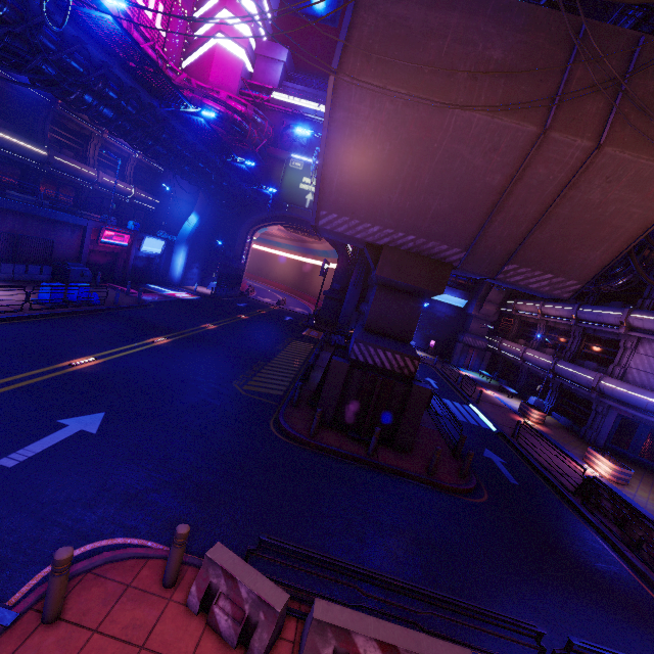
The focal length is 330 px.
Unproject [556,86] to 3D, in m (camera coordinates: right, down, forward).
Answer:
(5.88, -6.16, 8.38)

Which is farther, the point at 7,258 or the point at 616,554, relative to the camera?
the point at 7,258

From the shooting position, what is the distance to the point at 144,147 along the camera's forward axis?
22.1 metres

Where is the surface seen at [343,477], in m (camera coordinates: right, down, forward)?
(0.53, 4.74, 10.28)

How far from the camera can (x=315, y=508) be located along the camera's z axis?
8.56 metres

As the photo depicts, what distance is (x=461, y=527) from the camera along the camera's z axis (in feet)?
31.3

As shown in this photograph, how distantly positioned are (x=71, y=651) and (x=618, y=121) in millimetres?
14987

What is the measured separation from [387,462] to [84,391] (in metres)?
10.5

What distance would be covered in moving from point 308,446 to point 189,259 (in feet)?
106

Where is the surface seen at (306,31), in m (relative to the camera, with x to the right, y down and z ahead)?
(-2.95, -41.70, 46.09)

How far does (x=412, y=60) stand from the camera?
8.55 m

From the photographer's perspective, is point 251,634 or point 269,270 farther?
point 269,270

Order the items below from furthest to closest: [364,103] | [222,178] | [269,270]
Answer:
[269,270], [222,178], [364,103]

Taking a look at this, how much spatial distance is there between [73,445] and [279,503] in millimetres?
5404

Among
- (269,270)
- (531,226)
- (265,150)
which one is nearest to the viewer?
(531,226)

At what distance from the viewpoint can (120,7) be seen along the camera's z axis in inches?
1051

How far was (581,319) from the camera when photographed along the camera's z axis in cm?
2581

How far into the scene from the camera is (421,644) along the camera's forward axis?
4.83m

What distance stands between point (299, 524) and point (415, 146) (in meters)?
10.7

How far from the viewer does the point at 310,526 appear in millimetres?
7891

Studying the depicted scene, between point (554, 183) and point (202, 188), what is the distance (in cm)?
2983

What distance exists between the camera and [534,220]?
33.9 ft

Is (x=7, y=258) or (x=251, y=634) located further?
(x=7, y=258)
